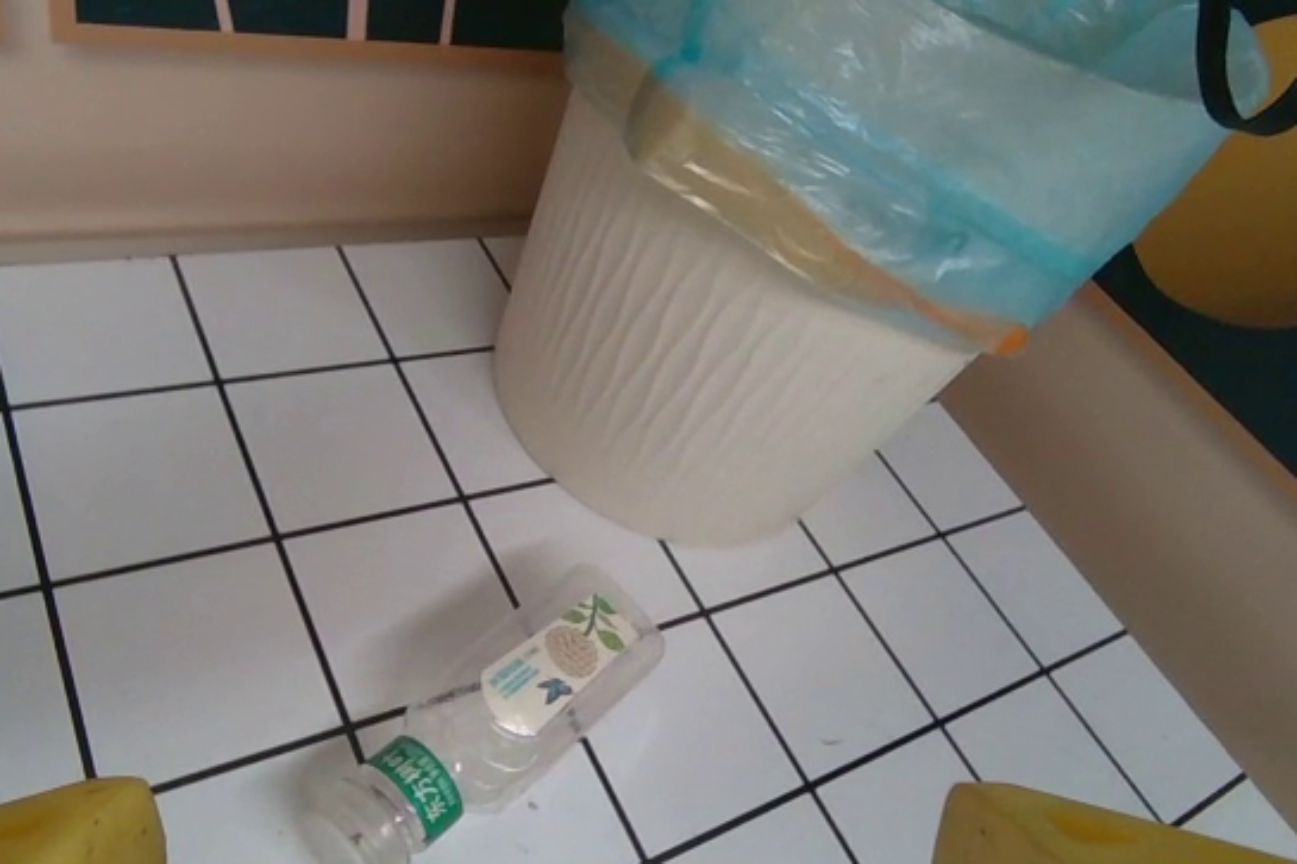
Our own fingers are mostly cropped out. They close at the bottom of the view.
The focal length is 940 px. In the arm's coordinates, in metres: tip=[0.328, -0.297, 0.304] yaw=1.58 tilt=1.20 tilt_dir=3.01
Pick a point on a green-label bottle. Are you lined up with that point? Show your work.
Green-label bottle: pixel (503, 717)
Spot straight below the gripper: below the image
Error right in the image ≈ 0.066 m
Error up in the image ≈ 0.134 m
Image right, in the arm's axes = (cos(yaw), sin(yaw)) = (cos(1.58), sin(1.58)) = (-0.009, 1.000)
Image up, in the arm's axes = (-sin(yaw), cos(yaw)) = (-1.000, -0.009)
Move = error right × image right + error up × image up = 0.066 × (-0.009, 1.000) + 0.134 × (-1.000, -0.009) = (-0.135, 0.065) m
New position = tip + move = (0.328, -0.297) + (-0.135, 0.065) = (0.193, -0.232) m
Distance to move = √((-0.135)² + 0.065²) = 0.150 m
Lined up (within 0.02 m)? 0.150 ≥ 0.02, so no
